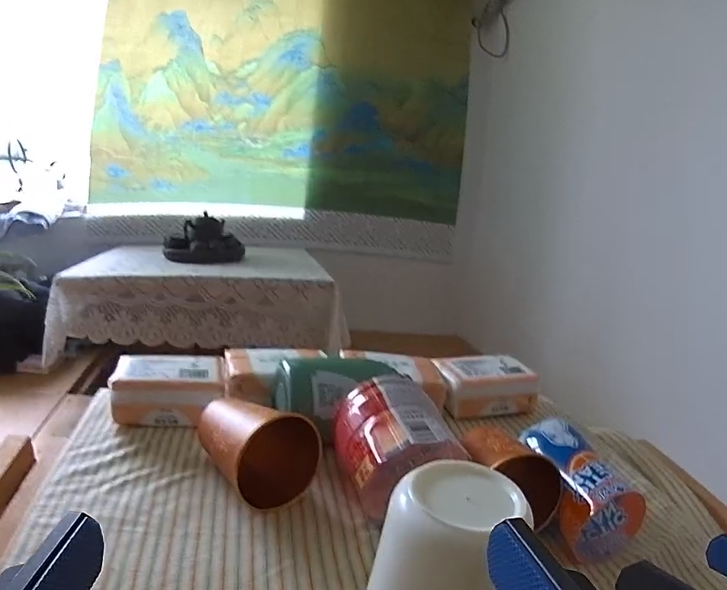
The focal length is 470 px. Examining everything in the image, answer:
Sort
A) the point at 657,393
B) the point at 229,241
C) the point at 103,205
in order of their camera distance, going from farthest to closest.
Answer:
the point at 103,205
the point at 229,241
the point at 657,393

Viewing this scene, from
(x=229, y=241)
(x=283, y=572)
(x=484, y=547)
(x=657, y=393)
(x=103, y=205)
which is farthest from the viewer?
(x=103, y=205)

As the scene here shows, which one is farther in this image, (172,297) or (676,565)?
(172,297)

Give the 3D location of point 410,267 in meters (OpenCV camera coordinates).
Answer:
(0.203, -0.118, 2.009)

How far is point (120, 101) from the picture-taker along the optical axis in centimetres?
158.6

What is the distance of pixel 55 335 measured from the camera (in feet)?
3.303

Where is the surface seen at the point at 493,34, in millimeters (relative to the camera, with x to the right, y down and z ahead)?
(604, -1166, 1796)

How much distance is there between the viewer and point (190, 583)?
223mm

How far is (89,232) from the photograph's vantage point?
5.371 ft

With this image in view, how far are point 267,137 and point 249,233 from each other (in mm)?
396

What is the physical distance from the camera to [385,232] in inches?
76.78

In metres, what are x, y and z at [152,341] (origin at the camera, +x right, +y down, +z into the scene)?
(-0.524, 0.107, 1.085)

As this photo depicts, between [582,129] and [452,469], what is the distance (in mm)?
1435

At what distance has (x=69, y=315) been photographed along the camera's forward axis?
102.7 cm

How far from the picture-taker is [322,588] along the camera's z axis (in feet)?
0.788

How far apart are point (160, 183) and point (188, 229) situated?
1.767 feet

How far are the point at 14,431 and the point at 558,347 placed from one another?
60.88 inches

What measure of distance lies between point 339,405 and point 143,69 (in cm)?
178.5

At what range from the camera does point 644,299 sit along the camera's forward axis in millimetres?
1060

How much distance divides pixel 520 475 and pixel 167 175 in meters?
1.749

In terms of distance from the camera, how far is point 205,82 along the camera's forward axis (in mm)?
1653

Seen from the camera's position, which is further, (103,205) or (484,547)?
(103,205)

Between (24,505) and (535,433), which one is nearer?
(24,505)
